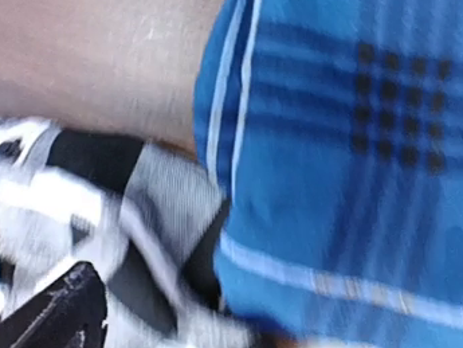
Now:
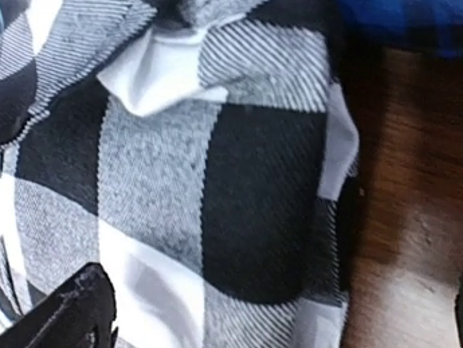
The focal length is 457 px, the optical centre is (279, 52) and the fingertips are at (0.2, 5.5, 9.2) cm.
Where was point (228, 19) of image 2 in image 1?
out of view
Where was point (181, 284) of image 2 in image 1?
out of view
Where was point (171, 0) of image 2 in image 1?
[170, 327]
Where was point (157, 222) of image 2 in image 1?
out of view
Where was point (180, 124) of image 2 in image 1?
out of view
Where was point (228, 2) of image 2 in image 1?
[210, 338]
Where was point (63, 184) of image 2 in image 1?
out of view
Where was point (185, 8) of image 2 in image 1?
[178, 329]
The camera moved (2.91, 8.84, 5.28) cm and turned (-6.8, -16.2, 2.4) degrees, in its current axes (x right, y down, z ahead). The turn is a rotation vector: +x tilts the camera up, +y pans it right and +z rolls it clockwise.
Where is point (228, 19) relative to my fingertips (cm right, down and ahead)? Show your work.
Match in image 1: out of view, so can't triangulate
Estimated depth ≈ 8.4 cm
Right of the camera = (x - centre x) · depth / focal length = (228 - 279) · 8.4 / 457 = -0.9 cm
Down from the camera = (y - centre y) · depth / focal length = (19 - 52) · 8.4 / 457 = -0.6 cm
Offset = (right, down, depth) - fingertips = (-0.9, -0.6, 8.4) - (0.2, 5.5, 9.2) = (-1.1, -6.1, -0.8) cm
Between the fingers? no
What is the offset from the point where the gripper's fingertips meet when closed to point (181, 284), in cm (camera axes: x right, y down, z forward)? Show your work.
Match in image 1: out of view, so can't triangulate
Estimated depth ≈ 8.7 cm
Right of the camera ≈ -2.1 cm
Down from the camera ≈ 4.9 cm
Offset = (right, down, depth) - fingertips = (-2.1, 4.9, 8.7) - (0.2, 5.5, 9.2) = (-2.3, -0.6, -0.5) cm
Between the fingers? maybe
